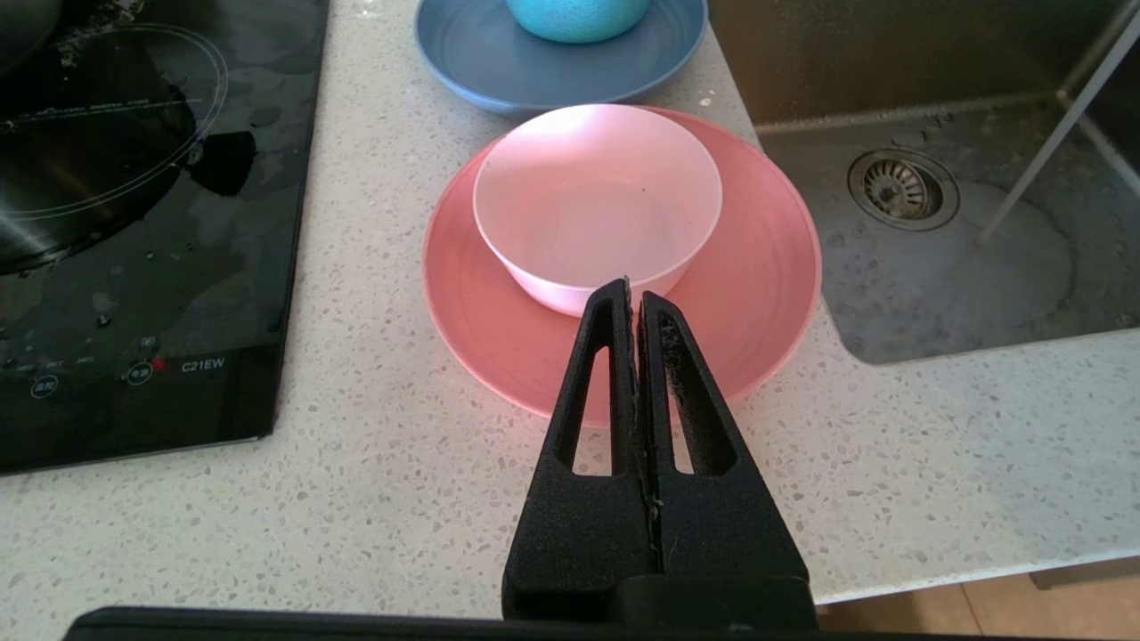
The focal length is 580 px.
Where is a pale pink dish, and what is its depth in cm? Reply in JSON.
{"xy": [597, 200], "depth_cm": 30.7}
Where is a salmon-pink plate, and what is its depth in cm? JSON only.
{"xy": [757, 304], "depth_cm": 26.8}
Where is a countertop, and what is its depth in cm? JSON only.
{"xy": [401, 499], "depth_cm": 24.6}
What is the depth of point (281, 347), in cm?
27.8
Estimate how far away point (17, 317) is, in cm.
28.7
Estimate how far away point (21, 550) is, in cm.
23.9
